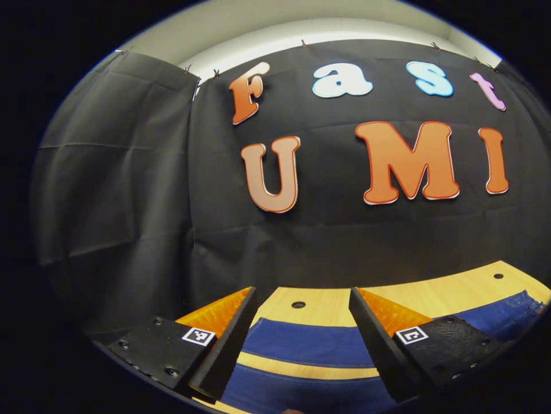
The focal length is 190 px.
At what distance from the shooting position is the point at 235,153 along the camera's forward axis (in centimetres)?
86.0

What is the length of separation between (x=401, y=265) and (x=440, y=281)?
0.283 metres

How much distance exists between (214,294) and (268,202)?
2.133 ft

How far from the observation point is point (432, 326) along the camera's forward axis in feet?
0.151

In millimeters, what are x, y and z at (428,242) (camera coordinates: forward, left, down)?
(526, -597, 162)

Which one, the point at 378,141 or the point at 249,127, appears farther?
the point at 249,127

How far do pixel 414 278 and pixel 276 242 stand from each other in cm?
67.1

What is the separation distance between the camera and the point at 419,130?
470 millimetres

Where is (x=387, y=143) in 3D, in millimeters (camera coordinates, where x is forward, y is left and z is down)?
(535, -394, -267)

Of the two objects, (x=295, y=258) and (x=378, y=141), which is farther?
(x=295, y=258)

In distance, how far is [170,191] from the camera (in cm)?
78.3

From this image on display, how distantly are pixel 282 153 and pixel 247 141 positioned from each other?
217 millimetres

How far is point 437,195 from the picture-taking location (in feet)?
1.571

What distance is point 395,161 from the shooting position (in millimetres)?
534

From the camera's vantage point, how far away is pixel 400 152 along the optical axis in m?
0.518

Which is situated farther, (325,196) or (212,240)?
(212,240)

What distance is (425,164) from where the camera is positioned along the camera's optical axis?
0.485 m
